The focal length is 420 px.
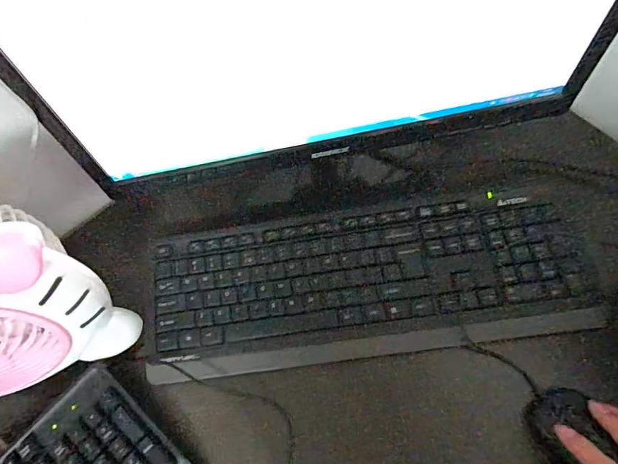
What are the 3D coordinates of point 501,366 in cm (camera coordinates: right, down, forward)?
(18.4, 13.0, 42.3)

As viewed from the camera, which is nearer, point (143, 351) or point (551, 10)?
point (551, 10)

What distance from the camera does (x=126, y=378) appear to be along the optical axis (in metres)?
0.407

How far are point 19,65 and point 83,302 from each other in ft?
0.613

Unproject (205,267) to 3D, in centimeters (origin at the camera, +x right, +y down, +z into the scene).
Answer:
(-11.5, 3.9, 45.9)

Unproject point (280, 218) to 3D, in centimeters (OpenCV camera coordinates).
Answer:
(-3.3, -1.5, 46.6)

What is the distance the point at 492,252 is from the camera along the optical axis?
1.481ft

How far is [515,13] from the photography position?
382 mm

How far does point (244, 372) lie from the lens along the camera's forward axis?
0.427m

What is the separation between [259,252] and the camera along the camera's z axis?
463 millimetres

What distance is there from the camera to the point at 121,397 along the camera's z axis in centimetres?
39.9

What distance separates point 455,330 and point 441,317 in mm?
18

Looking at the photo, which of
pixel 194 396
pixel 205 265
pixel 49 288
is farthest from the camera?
pixel 205 265

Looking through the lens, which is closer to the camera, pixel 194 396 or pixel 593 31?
pixel 593 31

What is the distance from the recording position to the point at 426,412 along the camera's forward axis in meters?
0.420

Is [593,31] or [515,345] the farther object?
[515,345]

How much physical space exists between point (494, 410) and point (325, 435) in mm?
162

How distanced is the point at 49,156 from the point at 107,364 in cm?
23.5

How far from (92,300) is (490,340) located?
1.227 ft

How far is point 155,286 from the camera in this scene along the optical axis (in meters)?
0.453

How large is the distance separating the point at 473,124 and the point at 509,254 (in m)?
0.139

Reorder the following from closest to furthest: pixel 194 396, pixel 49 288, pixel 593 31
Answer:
pixel 49 288 → pixel 593 31 → pixel 194 396

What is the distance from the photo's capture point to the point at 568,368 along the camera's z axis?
1.342 ft
